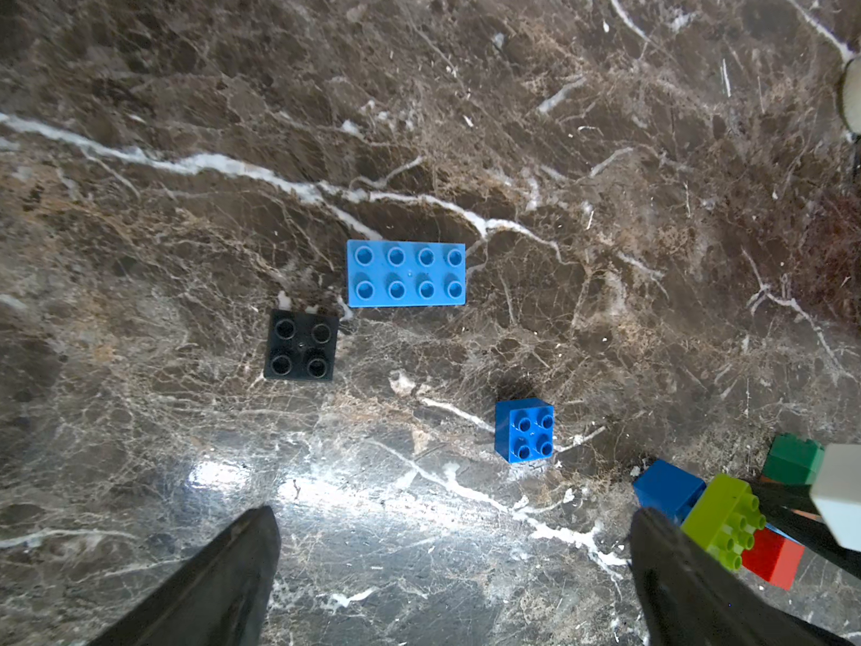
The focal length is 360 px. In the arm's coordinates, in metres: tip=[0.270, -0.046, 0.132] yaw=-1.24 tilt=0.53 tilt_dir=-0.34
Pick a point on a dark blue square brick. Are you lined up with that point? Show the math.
Dark blue square brick: pixel (667, 490)
Spot straight below the gripper: (376, 402)
Error right in the image ~ 0.210 m
Error up in the image ~ -0.076 m
Image right, in the arm's axes = (cos(yaw), sin(yaw)) = (cos(-1.24), sin(-1.24)) = (0.325, -0.946)
Image up, in the arm's axes = (-sin(yaw), cos(yaw)) = (0.946, 0.325)
Move = error right * image right + error up * image up = 0.210 * (0.325, -0.946) + (-0.076) * (0.946, 0.325) = (-0.004, -0.223) m
Goal = tip + move = (0.270, -0.046) + (-0.004, -0.223) = (0.266, -0.269) m
Length of the move = sqrt((-0.004)**2 + (-0.223)**2) = 0.223 m
Lined up (within 0.02 m)? 0.223 >= 0.02, so no
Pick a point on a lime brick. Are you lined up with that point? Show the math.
Lime brick: pixel (725, 519)
Spot straight below the gripper: (376, 402)
Error right in the image ~ 0.207 m
Error up in the image ~ -0.073 m
Image right, in the arm's axes = (cos(yaw), sin(yaw)) = (cos(-1.24), sin(-1.24)) = (0.325, -0.946)
Image up, in the arm's axes = (-sin(yaw), cos(yaw)) = (0.946, 0.325)
Move = error right * image right + error up * image up = 0.207 * (0.325, -0.946) + (-0.073) * (0.946, 0.325) = (-0.002, -0.220) m
Goal = tip + move = (0.270, -0.046) + (-0.002, -0.220) = (0.268, -0.266) m
Length of the move = sqrt((-0.002)**2 + (-0.220)**2) = 0.220 m
Lined up (within 0.02 m)? 0.220 >= 0.02, so no
